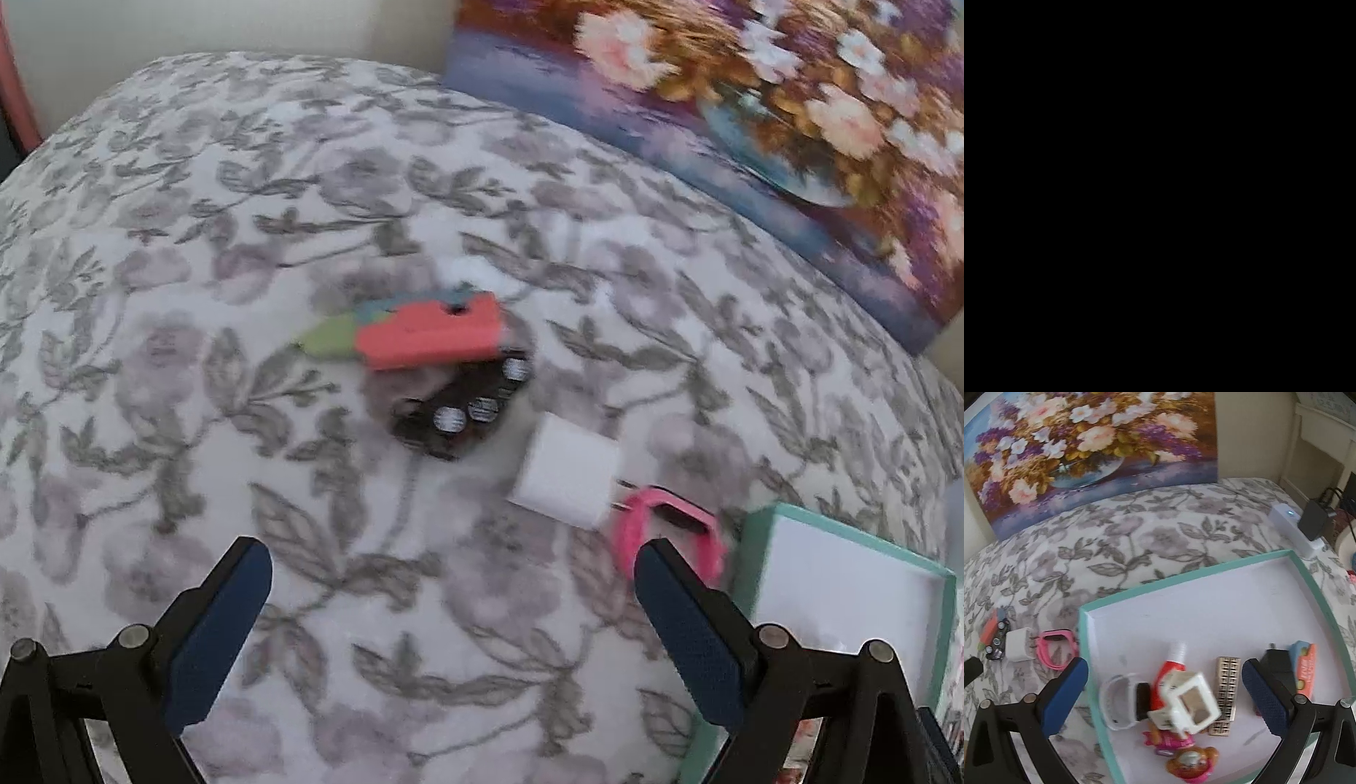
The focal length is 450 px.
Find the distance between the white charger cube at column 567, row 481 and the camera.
7.2 in
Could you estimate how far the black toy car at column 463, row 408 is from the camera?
7.3 in
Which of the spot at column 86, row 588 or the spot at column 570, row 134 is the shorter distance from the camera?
the spot at column 86, row 588
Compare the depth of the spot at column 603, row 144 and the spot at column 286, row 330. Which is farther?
the spot at column 603, row 144
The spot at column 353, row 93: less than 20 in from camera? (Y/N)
Y
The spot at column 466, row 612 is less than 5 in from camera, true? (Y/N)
N
